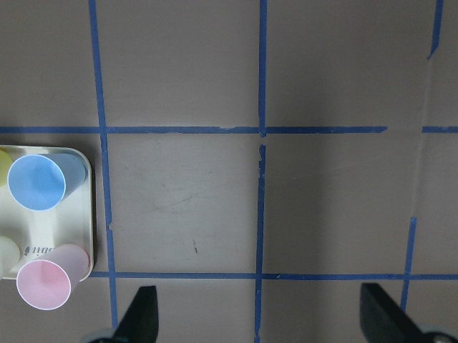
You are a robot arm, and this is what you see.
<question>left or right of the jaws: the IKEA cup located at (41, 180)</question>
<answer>left</answer>
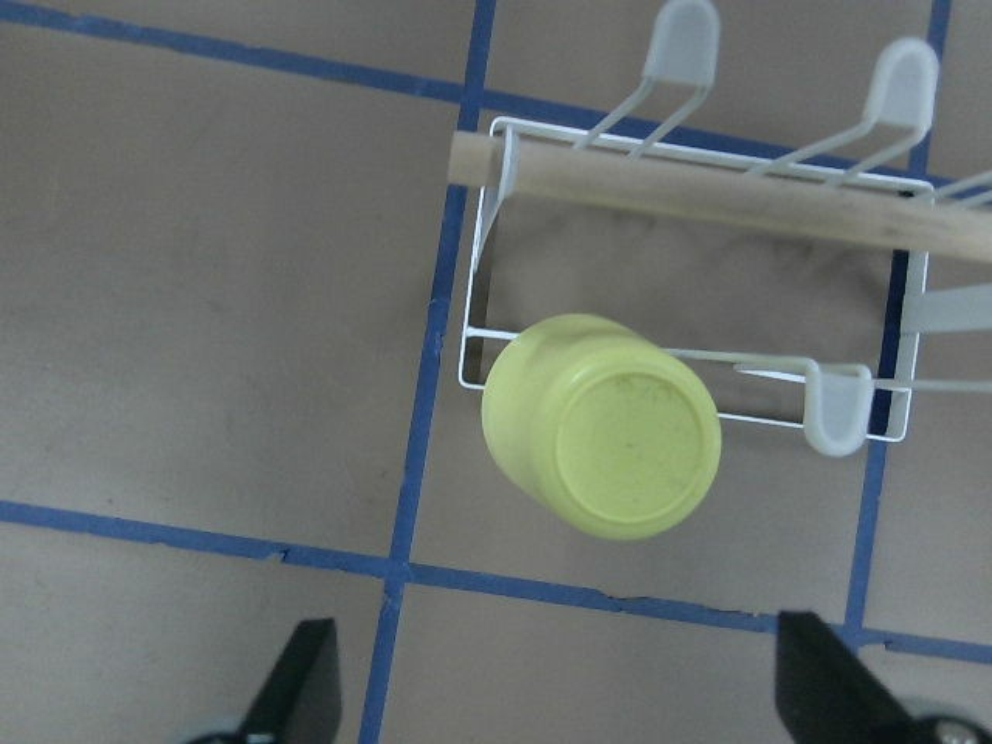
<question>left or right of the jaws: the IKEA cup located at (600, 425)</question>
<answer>right</answer>
